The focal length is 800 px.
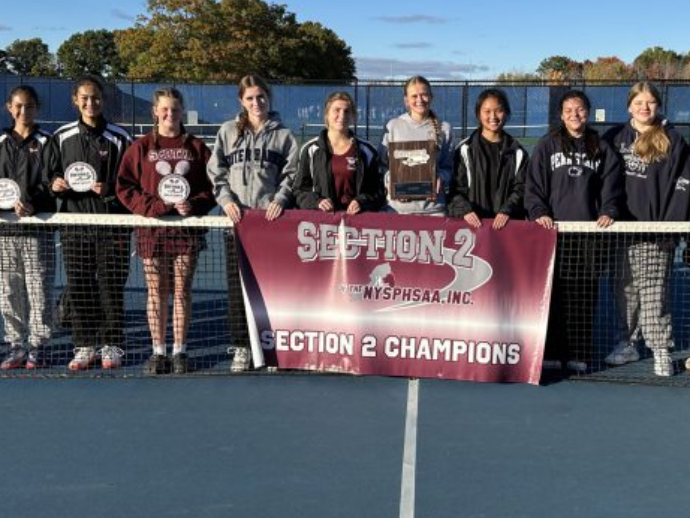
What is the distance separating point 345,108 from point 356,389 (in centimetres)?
180

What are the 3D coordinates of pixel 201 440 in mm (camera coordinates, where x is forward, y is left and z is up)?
(4395, 755, -959)

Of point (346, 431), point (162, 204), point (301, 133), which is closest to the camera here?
point (346, 431)

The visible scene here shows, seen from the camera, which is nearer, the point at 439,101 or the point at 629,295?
the point at 629,295

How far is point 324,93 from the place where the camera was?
3316 cm

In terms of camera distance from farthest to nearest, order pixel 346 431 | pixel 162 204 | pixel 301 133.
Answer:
pixel 301 133
pixel 162 204
pixel 346 431

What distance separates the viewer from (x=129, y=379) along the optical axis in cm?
547

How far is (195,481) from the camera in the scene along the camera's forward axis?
3.92 m

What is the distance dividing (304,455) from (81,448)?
46.1 inches

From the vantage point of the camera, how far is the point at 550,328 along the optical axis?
5.34 meters

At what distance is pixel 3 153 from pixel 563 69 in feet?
214

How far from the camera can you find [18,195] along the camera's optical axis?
5347mm

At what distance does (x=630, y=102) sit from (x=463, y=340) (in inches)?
74.1

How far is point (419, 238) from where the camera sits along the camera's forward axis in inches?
202

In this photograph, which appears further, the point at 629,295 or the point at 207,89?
the point at 207,89

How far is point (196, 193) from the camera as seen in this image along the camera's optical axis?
543 cm

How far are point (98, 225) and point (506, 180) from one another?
2.69 metres

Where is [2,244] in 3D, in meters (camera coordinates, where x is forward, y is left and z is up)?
(5.63, 2.31, 0.10)

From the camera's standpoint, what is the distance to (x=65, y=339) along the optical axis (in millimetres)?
6357

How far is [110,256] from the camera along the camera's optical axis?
551 cm

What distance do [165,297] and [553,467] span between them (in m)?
2.80

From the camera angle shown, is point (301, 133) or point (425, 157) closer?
point (425, 157)

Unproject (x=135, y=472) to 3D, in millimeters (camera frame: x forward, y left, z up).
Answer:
(4046, 1007, -1026)
